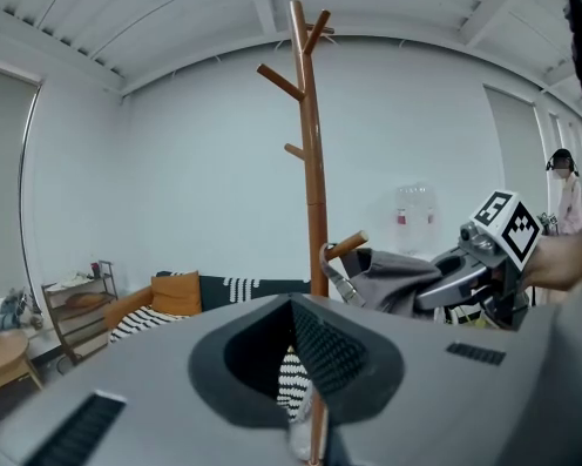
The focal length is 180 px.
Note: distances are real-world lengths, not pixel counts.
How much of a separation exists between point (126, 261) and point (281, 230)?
189.5cm

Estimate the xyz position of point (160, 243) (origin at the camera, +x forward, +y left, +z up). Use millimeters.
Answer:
(1536, 1302, -135)

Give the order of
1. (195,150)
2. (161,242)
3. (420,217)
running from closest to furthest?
(420,217) → (195,150) → (161,242)

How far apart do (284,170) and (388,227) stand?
923 millimetres

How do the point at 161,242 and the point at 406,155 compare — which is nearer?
the point at 406,155

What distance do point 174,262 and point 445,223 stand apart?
244.3 cm

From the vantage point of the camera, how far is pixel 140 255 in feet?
5.215

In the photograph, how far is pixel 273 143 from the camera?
129.5cm

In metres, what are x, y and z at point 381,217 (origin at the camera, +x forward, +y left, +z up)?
(1.265, -0.695, 0.106)

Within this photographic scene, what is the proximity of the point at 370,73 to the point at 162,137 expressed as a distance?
209.2 cm

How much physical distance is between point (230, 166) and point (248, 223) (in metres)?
0.509

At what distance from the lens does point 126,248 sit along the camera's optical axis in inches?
63.24

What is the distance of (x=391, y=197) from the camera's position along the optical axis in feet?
4.058

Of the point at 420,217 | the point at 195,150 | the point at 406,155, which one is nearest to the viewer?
the point at 420,217

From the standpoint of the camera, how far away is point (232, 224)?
1.422 metres

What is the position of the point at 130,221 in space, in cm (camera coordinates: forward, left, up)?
(156.0, 177.5, 8.1)

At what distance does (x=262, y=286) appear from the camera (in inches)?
55.25

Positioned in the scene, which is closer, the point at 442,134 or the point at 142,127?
the point at 442,134

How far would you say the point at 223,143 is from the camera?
134.3cm

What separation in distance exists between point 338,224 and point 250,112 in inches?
47.22

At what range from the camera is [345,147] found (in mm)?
1232

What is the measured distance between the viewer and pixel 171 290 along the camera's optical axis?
1.370 metres
